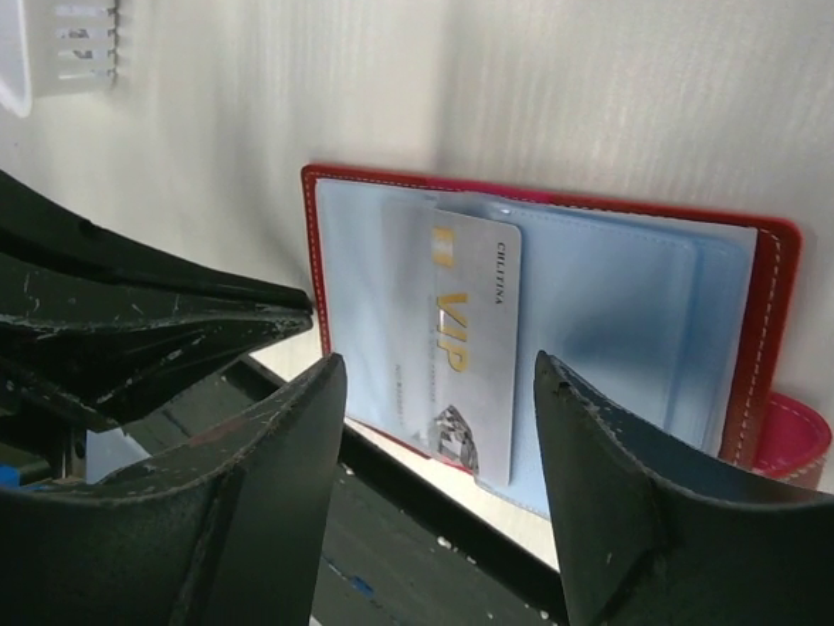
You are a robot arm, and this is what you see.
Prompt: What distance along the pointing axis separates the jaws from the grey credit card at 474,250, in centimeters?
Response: 3.4 centimeters

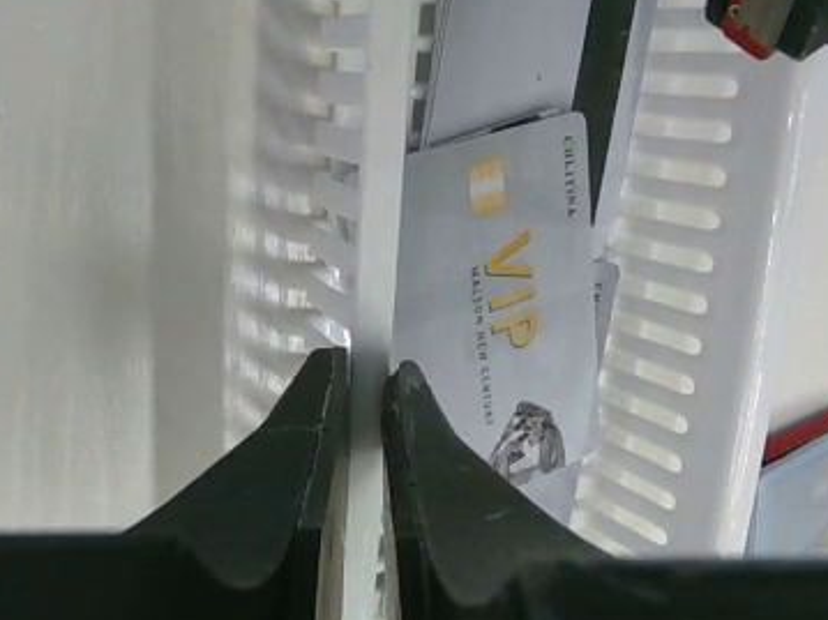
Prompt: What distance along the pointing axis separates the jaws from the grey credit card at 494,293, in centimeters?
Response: 4.2 centimeters

